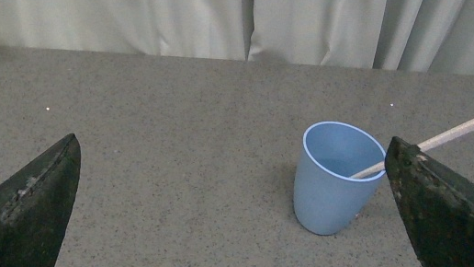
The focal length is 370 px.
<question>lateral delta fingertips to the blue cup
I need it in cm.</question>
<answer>Estimate: 11.3 cm right.</answer>
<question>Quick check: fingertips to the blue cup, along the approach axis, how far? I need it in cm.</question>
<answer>Approx. 16.1 cm.</answer>
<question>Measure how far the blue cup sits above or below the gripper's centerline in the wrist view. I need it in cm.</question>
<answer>That's 19.6 cm down, gripper frame.</answer>
